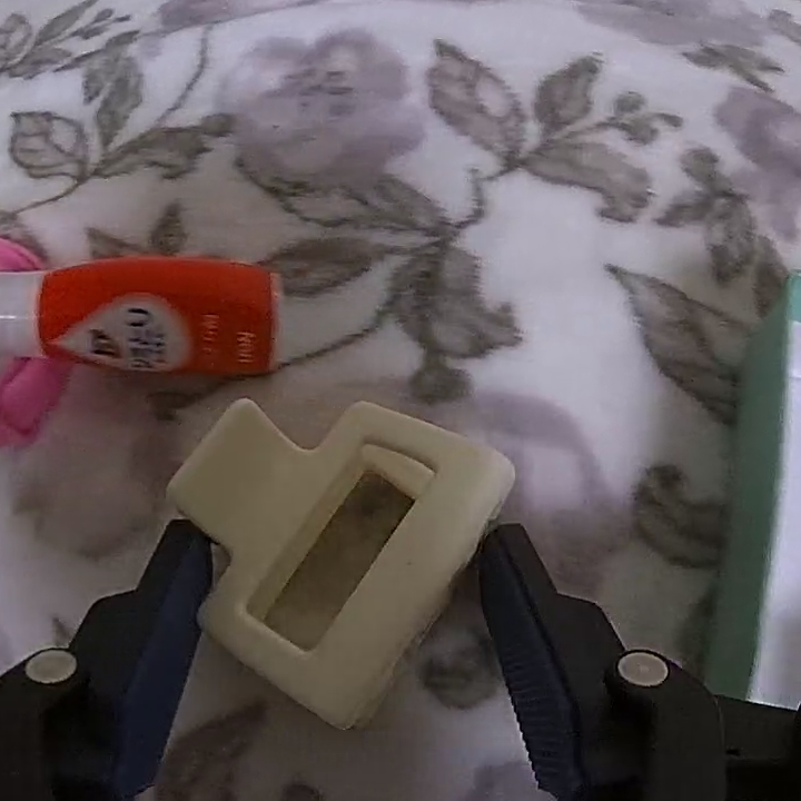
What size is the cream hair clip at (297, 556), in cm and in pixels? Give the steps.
Physical size ≈ 5.0 cm
Endpoints: (235, 654), (393, 410)
Size in the image = √((393 - 235)² + (654 - 410)²) = 291 px
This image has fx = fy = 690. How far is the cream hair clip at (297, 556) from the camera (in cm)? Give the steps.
Depth = focal length × physical size / size in the image = 690 × 5.0 / 291 = 11.9 cm
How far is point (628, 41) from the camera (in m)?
0.20
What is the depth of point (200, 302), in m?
0.14
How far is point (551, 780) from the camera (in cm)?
7.1
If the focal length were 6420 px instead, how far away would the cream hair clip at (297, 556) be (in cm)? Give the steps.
Depth = focal length × physical size / size in the image = 6420 × 5.0 / 291 = 110.3 cm
